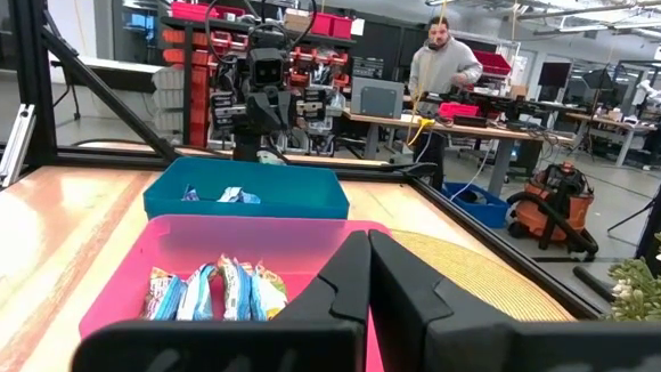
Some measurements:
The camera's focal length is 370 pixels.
Q1. Which lies at a shorter distance from the camera: the spot at pixel (176, 98) or the spot at pixel (349, 265)?
A1. the spot at pixel (349, 265)

Q2. Which lies at a shorter distance from the camera: the spot at pixel (171, 249) or the spot at pixel (87, 22)?
A2. the spot at pixel (171, 249)

Q3. Which lies at a shorter distance from the camera: the spot at pixel (638, 38) or the spot at pixel (618, 234)?
A3. the spot at pixel (618, 234)

Q4. Please report the distance between the lens and the spot at pixel (602, 115). (in m) Round it.
A4. 4.7 metres

